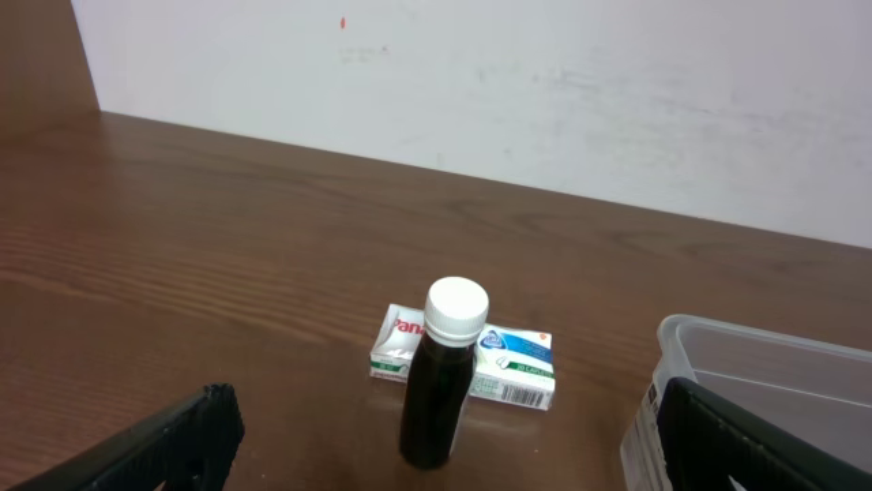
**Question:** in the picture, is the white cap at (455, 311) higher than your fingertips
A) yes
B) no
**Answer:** A) yes

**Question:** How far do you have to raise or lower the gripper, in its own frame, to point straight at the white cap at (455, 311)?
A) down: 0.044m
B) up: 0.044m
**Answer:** A) down: 0.044m

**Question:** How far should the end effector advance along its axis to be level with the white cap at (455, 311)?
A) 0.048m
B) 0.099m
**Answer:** B) 0.099m

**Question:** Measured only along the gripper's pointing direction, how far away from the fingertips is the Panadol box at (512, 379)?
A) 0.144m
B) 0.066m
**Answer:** A) 0.144m

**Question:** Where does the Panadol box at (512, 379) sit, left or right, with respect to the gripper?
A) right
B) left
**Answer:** A) right

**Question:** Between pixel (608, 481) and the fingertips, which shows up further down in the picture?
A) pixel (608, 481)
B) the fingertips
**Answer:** A) pixel (608, 481)

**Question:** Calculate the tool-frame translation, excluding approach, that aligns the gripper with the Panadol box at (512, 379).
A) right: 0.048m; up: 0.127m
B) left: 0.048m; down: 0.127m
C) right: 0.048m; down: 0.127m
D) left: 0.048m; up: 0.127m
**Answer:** C) right: 0.048m; down: 0.127m

